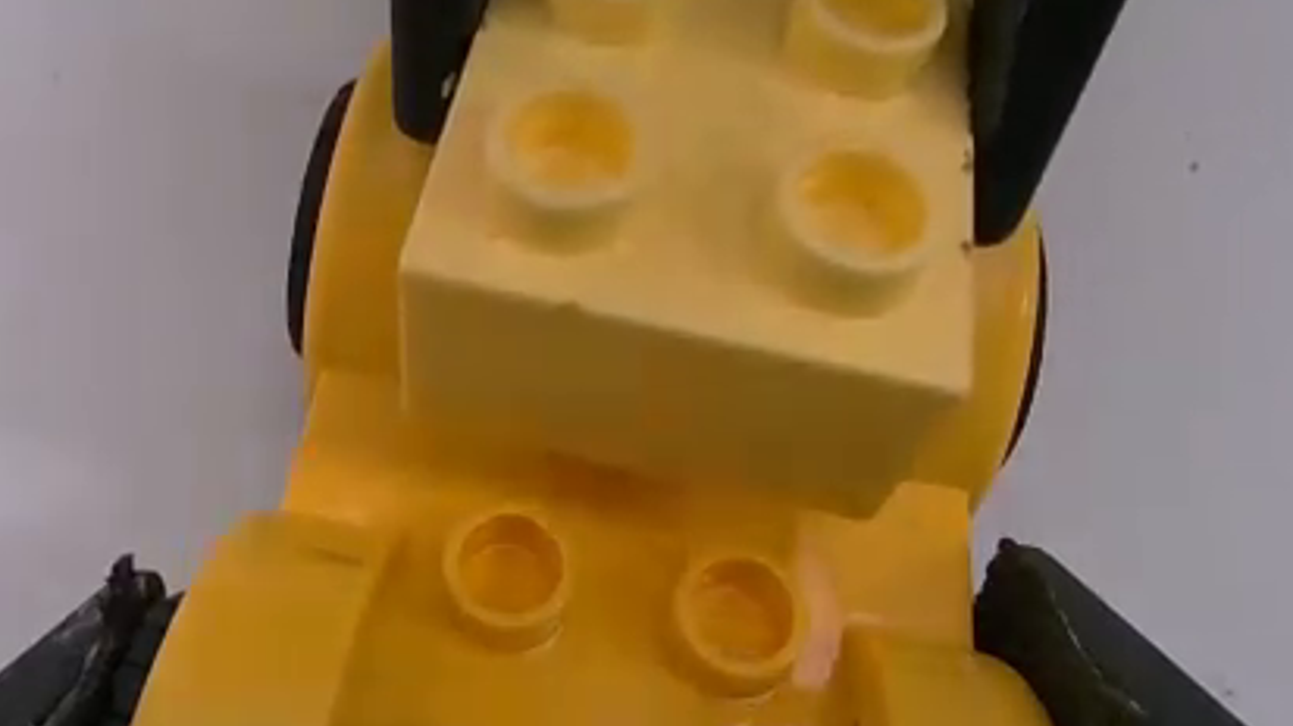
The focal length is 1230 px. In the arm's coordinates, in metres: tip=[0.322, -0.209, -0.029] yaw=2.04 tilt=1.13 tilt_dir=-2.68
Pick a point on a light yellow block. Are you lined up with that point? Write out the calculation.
Light yellow block: pixel (690, 245)
Where the gripper would land if it went straight down: (524, 639)
Error right in the picture ≈ 0.010 m
Error up in the picture ≈ 0.012 m
Picture right, in the arm's axes = (cos(yaw), sin(yaw)) = (cos(2.04), sin(2.04)) = (-0.452, 0.892)
Picture up, in the arm's axes = (-sin(yaw), cos(yaw)) = (-0.892, -0.452)
Move = error right × picture right + error up × picture up = 0.010 × (-0.452, 0.892) + 0.012 × (-0.892, -0.452) = (-0.015, 0.003) m
New position = tip + move = (0.322, -0.209) + (-0.015, 0.003) = (0.307, -0.206) m
Distance to move = √((-0.015)² + 0.003²) = 0.015 m
Lined up (within 0.02 m)? 0.015 < 0.02, so yes
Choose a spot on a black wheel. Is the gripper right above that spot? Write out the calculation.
Black wheel: pixel (308, 223)
Where the gripper would land if it went straight down: (524, 639)
Error right in the picture ≈ -0.018 m
Error up in the picture ≈ 0.031 m
Picture right, in the arm's axes = (cos(yaw), sin(yaw)) = (cos(2.04), sin(2.04)) = (-0.452, 0.892)
Picture up, in the arm's axes = (-sin(yaw), cos(yaw)) = (-0.892, -0.452)
Move = error right × picture right + error up × picture up = -0.018 × (-0.452, 0.892) + 0.031 × (-0.892, -0.452) = (-0.020, -0.030) m
New position = tip + move = (0.322, -0.209) + (-0.020, -0.030) = (0.302, -0.239) m
Distance to move = √((-0.020)² + (-0.030)²) = 0.036 m
Lined up (within 0.02 m)? 0.036 ≥ 0.02, so no
